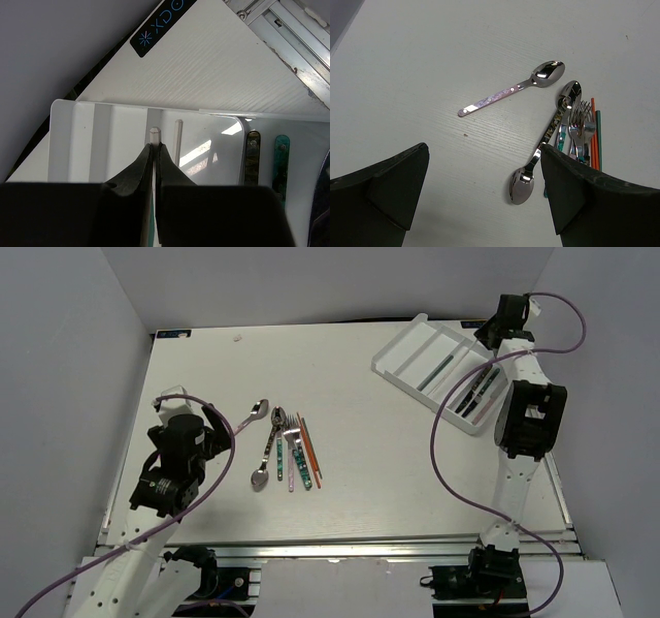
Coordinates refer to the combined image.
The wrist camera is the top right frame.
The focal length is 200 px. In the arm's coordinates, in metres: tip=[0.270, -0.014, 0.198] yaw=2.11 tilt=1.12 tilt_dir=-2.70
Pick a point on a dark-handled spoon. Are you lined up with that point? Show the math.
Dark-handled spoon: at (536, 159)
Spot straight below the gripper: (466, 161)
Gap right in the image ≈ 0.118 m
Gap up in the image ≈ 0.003 m
Image right, in the arm's axes = (cos(yaw), sin(yaw)) = (cos(2.11), sin(2.11)) = (-0.513, 0.858)
Image up, in the arm's axes = (-sin(yaw), cos(yaw)) = (-0.858, -0.513)
Move = gap right × image right + gap up × image up = 0.118 × (-0.513, 0.858) + 0.003 × (-0.858, -0.513) = (-0.063, 0.100) m
Target = tip + move = (0.270, -0.014) + (-0.063, 0.100) = (0.207, 0.086) m
Distance to move = √((-0.063)² + 0.100²) = 0.118 m
Lined up (within 0.02 m)? 0.118 ≥ 0.02, so no
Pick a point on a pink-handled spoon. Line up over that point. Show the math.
Pink-handled spoon: at (511, 91)
Spot straight below the gripper: (466, 161)
Gap right in the image ≈ 0.077 m
Gap up in the image ≈ 0.123 m
Image right, in the arm's axes = (cos(yaw), sin(yaw)) = (cos(2.11), sin(2.11)) = (-0.513, 0.858)
Image up, in the arm's axes = (-sin(yaw), cos(yaw)) = (-0.858, -0.513)
Move = gap right × image right + gap up × image up = 0.077 × (-0.513, 0.858) + 0.123 × (-0.858, -0.513) = (-0.145, 0.003) m
Target = tip + move = (0.270, -0.014) + (-0.145, 0.003) = (0.125, -0.011) m
Distance to move = √((-0.145)² + 0.003²) = 0.145 m
Lined up already (within 0.02 m)? 0.145 ≥ 0.02, so no
